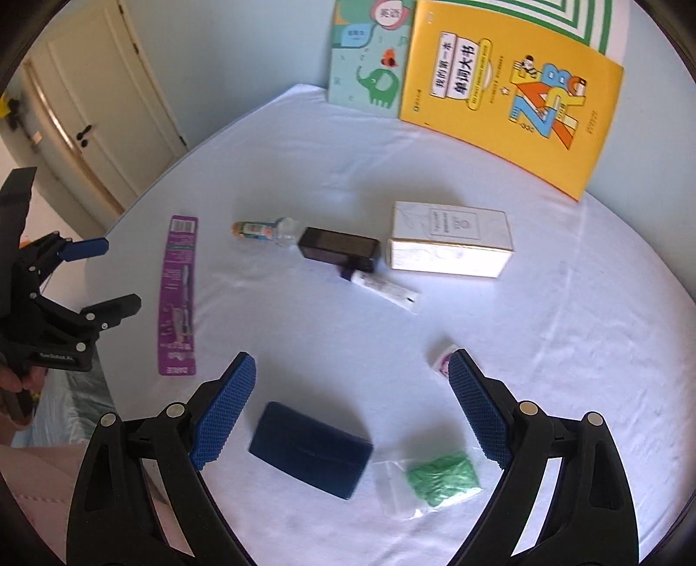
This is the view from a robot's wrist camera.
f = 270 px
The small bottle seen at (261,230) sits 27 cm from the camera.
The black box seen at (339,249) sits 25 cm from the camera.
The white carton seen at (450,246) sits 21 cm from the camera.
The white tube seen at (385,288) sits 24 cm from the camera.
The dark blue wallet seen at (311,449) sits 17 cm from the camera.
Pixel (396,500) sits 16 cm from the camera.
